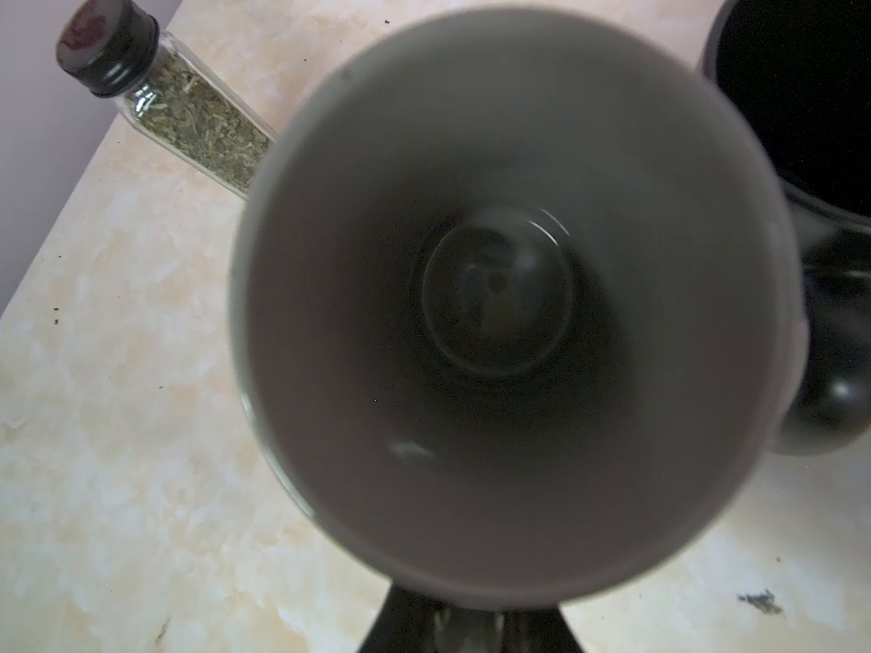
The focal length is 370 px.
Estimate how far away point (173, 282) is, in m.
0.260
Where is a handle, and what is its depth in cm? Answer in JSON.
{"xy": [844, 388], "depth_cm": 8.5}
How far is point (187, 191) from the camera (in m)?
0.279
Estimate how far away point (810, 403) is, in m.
0.089
